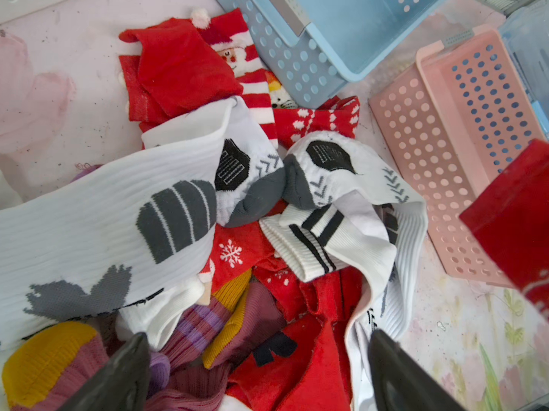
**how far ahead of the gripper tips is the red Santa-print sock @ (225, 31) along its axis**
26.0 cm along the approach axis.

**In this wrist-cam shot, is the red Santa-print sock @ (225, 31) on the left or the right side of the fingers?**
Easy: left.

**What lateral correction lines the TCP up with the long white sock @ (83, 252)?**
From here, 11.1 cm left.

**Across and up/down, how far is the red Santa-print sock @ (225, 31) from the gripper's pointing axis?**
The in-plane displacement from the gripper axis to the red Santa-print sock @ (225, 31) amounts to 3.6 cm left and 11.7 cm up.

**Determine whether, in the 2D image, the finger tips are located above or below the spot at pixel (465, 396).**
The finger tips appear above the spot at pixel (465, 396) in the 2D image.

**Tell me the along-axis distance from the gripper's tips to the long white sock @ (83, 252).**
The long white sock @ (83, 252) is 6.9 cm ahead.

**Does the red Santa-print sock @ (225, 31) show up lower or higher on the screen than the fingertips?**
In the photo, the red Santa-print sock @ (225, 31) appears higher than the fingertips.

